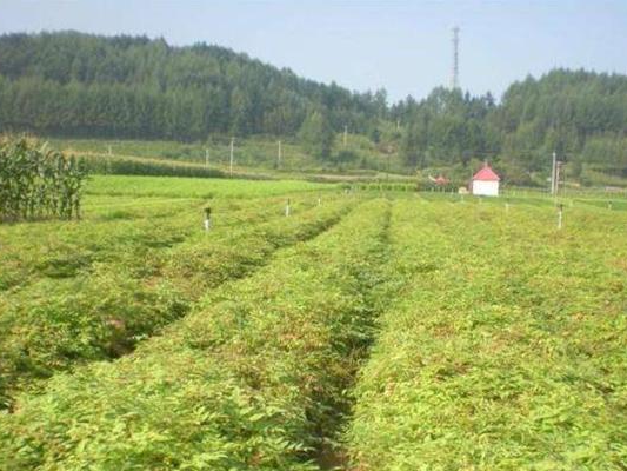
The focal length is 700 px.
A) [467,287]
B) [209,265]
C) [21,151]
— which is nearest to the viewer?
[467,287]

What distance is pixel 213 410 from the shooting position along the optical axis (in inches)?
275

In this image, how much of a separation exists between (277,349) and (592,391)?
166 inches

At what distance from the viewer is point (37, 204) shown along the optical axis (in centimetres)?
3213

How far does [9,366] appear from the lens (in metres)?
9.08

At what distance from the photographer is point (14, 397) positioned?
8322 millimetres

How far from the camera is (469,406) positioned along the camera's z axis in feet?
25.6

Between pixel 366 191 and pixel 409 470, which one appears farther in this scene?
pixel 366 191

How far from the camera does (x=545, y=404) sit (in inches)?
298

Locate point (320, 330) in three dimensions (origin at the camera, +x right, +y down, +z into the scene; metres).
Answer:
(0.11, 1.47, 10.87)

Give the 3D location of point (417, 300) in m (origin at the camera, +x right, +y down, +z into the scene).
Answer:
(2.05, 1.29, 13.78)

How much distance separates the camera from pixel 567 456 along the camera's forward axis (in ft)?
20.3

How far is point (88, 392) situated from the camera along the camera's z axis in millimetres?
7255

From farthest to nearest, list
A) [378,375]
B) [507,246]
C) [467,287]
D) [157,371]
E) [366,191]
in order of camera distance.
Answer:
[366,191], [507,246], [467,287], [378,375], [157,371]

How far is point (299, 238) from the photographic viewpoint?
25508 mm

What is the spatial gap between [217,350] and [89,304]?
9.88 ft

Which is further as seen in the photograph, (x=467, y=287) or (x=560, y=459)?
(x=467, y=287)

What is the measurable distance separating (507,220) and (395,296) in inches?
939

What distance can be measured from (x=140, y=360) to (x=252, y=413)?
7.64 feet

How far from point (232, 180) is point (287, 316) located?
6072 cm

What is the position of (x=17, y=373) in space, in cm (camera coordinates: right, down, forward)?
(-376, 176, 904)

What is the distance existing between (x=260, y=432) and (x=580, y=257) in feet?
53.8

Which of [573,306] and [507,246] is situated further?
[507,246]
